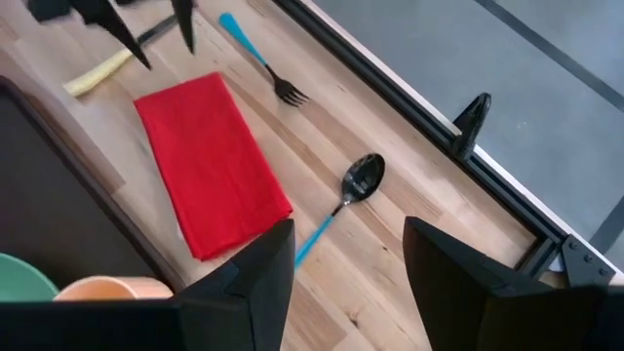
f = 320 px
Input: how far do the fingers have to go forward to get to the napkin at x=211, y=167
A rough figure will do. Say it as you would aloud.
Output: Twenty-seven centimetres.
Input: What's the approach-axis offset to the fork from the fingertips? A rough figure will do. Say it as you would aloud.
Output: Thirty-seven centimetres.
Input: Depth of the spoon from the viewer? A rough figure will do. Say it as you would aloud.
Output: Thirty-eight centimetres.
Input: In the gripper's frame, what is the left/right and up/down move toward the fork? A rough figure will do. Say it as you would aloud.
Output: Nine centimetres left / five centimetres up.
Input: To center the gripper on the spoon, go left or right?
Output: Right.
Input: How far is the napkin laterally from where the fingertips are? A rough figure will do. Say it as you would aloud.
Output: Fourteen centimetres left.
